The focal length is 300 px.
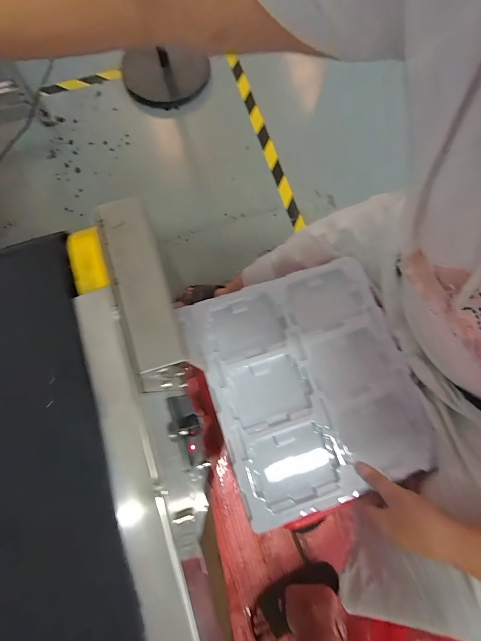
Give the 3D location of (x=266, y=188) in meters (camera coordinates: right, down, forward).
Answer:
(0.094, -0.468, 1.079)

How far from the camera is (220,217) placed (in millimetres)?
1063

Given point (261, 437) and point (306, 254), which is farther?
point (306, 254)

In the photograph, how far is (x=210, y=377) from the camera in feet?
1.414

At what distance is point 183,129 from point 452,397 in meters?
1.186

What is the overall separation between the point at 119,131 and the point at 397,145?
977mm

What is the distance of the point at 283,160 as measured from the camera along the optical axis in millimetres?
1092

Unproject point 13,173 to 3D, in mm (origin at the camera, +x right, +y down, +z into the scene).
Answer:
(-790, -512, 1058)

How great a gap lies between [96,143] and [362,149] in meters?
0.944

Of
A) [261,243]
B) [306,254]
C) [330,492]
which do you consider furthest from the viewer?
[261,243]

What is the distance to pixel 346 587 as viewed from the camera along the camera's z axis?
1.428 ft

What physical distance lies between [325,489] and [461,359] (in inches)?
9.50

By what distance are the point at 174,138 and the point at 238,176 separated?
0.281 meters

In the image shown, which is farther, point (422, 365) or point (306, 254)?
point (306, 254)

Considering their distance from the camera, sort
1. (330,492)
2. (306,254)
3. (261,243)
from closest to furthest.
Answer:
1. (330,492)
2. (306,254)
3. (261,243)

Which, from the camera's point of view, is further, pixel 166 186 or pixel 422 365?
pixel 166 186

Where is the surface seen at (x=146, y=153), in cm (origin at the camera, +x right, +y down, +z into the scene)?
(-34.4, -61.2, 111.5)

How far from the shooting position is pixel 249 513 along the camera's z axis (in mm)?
392

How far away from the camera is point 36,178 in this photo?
1.071 metres

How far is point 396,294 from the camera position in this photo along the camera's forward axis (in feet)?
1.503

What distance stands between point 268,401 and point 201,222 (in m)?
0.800

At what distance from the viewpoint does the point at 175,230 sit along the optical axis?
3.430 feet

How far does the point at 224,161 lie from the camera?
1103 mm
